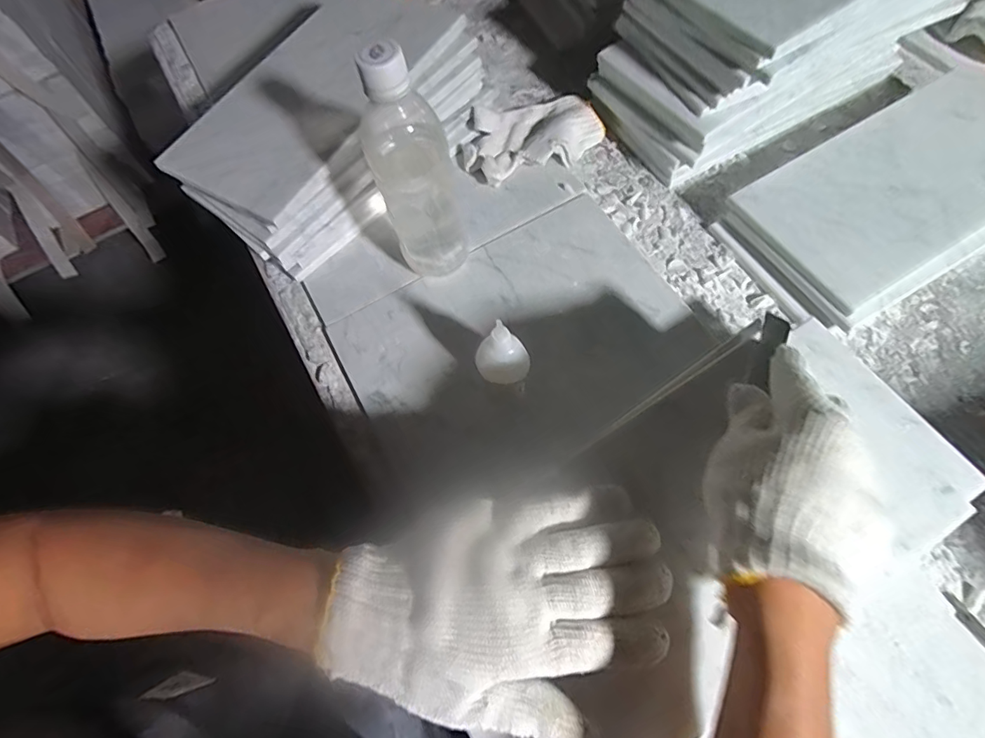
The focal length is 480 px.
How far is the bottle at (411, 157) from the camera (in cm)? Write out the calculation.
Opposite edges: (365, 47), (452, 273)
True size ≈ 19.5 cm
Apparent size = √((452 - 365)² + (273 - 47)²) = 242 px
Depth = focal length · true size / apparent size = 480 · 19.5 / 242 = 38.7 cm
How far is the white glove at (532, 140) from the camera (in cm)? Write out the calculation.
Opposite edges: (459, 152), (606, 133)
True size ≈ 16.3 cm
Apparent size = √((606 - 459)² + (152 - 133)²) = 148 px
Depth = focal length · true size / apparent size = 480 · 16.3 / 148 = 52.9 cm
